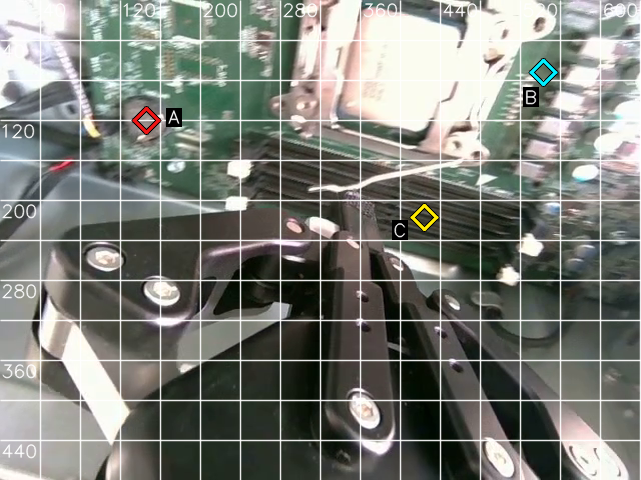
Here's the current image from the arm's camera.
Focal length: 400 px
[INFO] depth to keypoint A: 0.20 m
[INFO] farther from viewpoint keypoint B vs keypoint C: keypoint C
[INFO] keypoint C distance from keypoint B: 0.08 m
